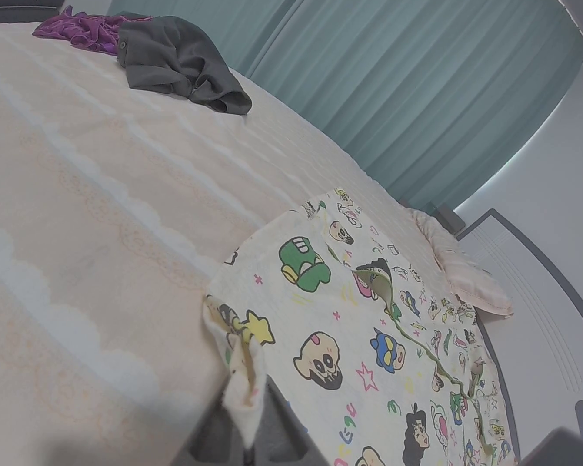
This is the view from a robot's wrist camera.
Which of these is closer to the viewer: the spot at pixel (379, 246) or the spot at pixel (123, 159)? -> The spot at pixel (123, 159) is closest.
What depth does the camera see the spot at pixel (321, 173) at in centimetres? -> Somewhere near 47.2 centimetres.
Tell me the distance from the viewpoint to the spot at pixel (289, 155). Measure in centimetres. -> It's roughly 41.4 centimetres from the lens.
